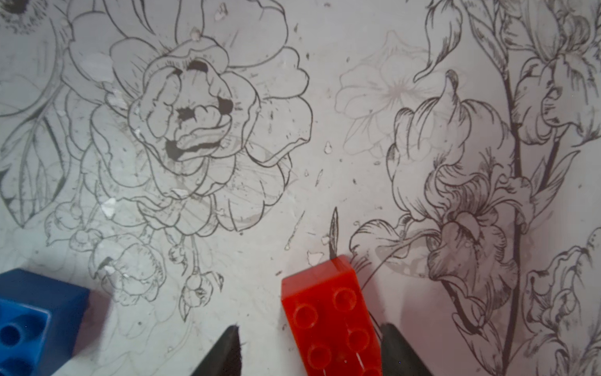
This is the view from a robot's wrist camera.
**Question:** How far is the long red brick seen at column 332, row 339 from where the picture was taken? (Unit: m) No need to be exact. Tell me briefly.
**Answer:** Depth: 0.10 m.

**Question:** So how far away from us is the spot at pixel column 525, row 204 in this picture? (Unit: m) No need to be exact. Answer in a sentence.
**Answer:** The depth is 0.13 m.

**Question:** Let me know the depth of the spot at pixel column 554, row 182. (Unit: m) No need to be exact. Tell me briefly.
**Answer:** 0.13 m or so.

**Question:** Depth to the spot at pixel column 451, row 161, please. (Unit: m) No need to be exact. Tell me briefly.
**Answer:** Estimated at 0.12 m.

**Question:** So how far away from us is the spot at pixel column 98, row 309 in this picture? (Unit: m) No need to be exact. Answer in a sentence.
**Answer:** I'd say 0.12 m.

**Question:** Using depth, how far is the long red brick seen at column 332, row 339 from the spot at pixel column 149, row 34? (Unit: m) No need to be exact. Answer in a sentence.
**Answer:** That's roughly 0.14 m.

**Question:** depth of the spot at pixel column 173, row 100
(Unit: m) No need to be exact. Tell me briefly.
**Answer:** Looks like 0.12 m.

